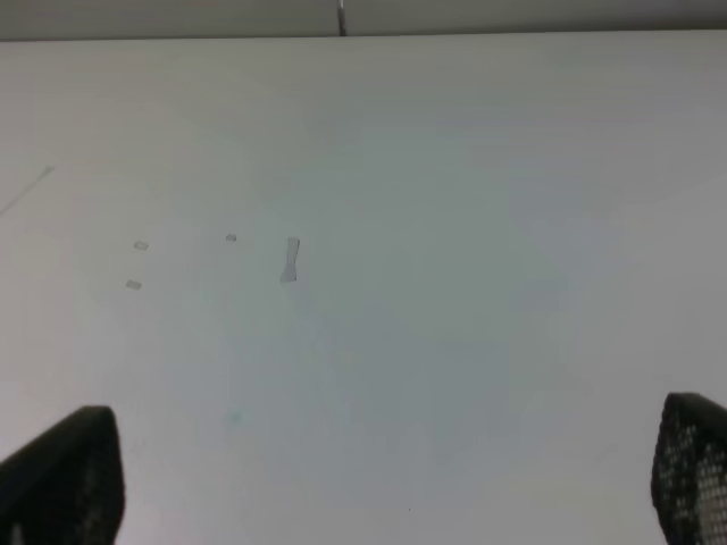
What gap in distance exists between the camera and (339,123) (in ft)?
1.975

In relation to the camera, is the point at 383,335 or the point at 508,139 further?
the point at 508,139

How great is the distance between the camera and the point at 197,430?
1.365ft

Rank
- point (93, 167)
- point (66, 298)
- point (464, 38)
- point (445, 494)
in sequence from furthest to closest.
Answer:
point (464, 38) → point (93, 167) → point (66, 298) → point (445, 494)

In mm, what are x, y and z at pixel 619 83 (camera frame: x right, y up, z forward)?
(226, 170, 623)

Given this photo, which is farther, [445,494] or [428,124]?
[428,124]

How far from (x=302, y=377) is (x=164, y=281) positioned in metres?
0.131

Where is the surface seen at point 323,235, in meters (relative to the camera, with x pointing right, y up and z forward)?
(-0.032, 0.028, 0.516)

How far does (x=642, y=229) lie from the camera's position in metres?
0.510

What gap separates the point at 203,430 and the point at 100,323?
0.379ft

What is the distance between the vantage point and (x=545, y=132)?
0.584 meters

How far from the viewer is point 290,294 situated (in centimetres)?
48.1

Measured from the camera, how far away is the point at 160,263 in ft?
1.650

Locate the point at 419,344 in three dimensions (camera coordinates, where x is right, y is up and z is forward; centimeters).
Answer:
(3.5, -4.7, 45.1)

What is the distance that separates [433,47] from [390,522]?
0.463 meters

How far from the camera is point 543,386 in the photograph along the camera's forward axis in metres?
0.428

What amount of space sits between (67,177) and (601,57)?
1.590ft

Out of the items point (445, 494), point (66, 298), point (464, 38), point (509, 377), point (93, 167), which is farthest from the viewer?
point (464, 38)

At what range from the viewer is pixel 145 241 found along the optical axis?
20.37 inches

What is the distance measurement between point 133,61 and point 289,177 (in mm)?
233

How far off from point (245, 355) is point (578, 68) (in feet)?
1.351

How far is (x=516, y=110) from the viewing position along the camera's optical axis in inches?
23.80
